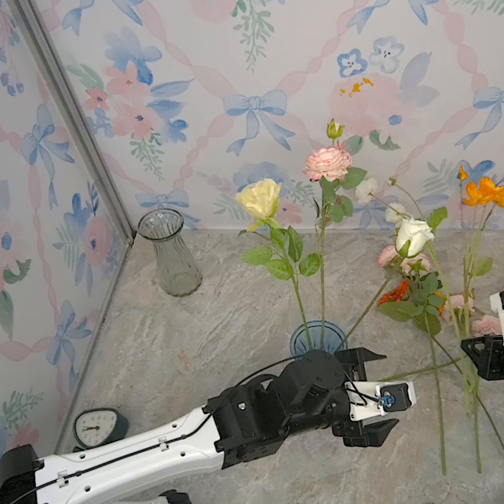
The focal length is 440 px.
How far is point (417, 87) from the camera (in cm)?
94.9
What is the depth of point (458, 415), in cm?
90.3
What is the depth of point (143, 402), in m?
0.920
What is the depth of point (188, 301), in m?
1.085
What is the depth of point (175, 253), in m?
1.001
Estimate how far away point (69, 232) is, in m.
0.986
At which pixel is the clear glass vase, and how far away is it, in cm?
(164, 227), 100.0 cm
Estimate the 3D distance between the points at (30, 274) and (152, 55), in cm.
50.1
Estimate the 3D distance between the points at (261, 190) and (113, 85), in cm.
52.4
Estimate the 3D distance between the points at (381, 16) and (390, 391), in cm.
71.4
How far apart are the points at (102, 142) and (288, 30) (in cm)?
51.7
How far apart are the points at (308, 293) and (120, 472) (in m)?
0.701
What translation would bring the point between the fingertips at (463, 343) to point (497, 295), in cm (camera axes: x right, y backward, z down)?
2.9, 7.5, -8.9
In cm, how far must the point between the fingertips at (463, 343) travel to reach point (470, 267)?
14.8
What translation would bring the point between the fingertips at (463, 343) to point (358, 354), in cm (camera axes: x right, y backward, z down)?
-21.1, 17.2, -1.0
